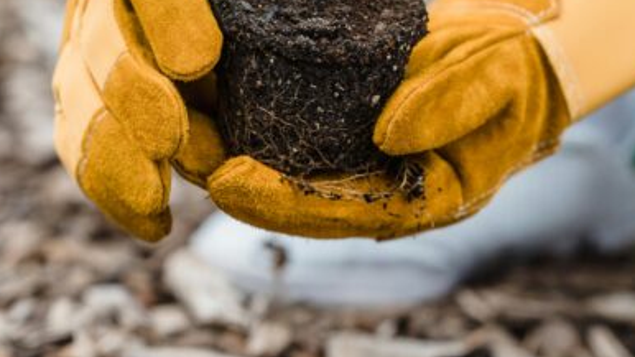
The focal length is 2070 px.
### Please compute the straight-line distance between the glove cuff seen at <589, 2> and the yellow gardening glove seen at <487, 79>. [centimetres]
They're about 7.1 cm apart.

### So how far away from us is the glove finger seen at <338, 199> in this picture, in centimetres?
Its depth is about 80.6 cm.

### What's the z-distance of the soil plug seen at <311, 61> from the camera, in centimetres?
77.4 cm from the camera.

